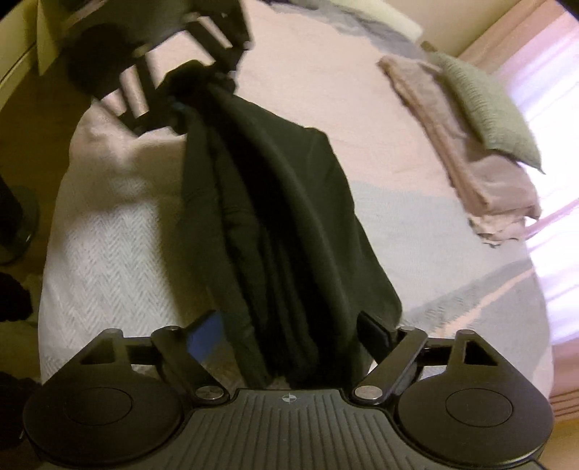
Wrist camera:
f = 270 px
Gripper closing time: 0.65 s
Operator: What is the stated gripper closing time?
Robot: 0.65 s
Operator: Please report the distance between the lens and the spot at pixel (180, 54). Measure in cm.
Robot: It's roughly 36.9 centimeters from the lens.
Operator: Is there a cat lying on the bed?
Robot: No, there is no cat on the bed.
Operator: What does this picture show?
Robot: A black robotic gripper is over a bed with dark fabric on it, with pillows to one side and another dark robotic arm reaching in from the upper left.
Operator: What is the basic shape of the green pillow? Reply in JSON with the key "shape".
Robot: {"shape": "rectangular"}
